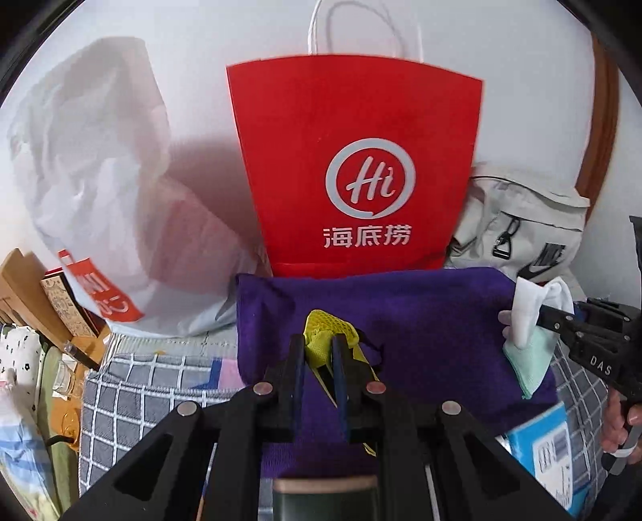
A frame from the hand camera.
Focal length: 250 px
Seen from the camera, the spot at pixel (x=146, y=178) lies at a depth of 13.7cm.
From the spot at pixel (x=437, y=88) to the spot at pixel (x=432, y=192) it is 10.7cm.
For the spot at pixel (x=131, y=125) versus the spot at pixel (x=186, y=244), closer to the camera is the spot at pixel (x=131, y=125).
Seen from the camera, the spot at pixel (x=346, y=358) lies at a depth of 9.0cm.
Between the spot at pixel (x=437, y=88) and the spot at pixel (x=265, y=357), the greater distance from the camera belongs to the spot at pixel (x=265, y=357).
A straight line from the spot at pixel (x=146, y=178) to the spot at pixel (x=346, y=358) would be 17.6cm long.
The spot at pixel (x=432, y=192) appears at a camera distance of 22.0cm.
Taking depth into account, the spot at pixel (x=265, y=357) and the spot at pixel (x=186, y=244) are 13.4cm apart.
